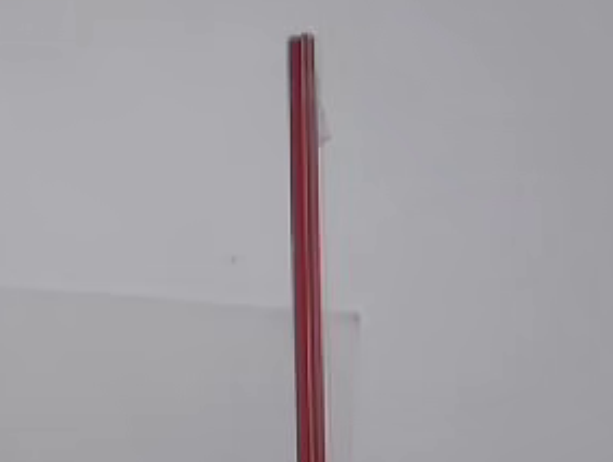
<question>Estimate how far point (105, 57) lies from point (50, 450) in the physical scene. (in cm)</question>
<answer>15.5 centimetres</answer>
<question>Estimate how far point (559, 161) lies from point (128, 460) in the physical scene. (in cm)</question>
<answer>19.8 centimetres</answer>
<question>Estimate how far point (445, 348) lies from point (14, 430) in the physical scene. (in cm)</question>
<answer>16.4 centimetres</answer>
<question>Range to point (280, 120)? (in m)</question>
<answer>0.415 metres</answer>
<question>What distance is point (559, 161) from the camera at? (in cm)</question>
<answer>41.4 centimetres</answer>
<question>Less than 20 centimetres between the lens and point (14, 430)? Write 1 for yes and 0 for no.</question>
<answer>0</answer>
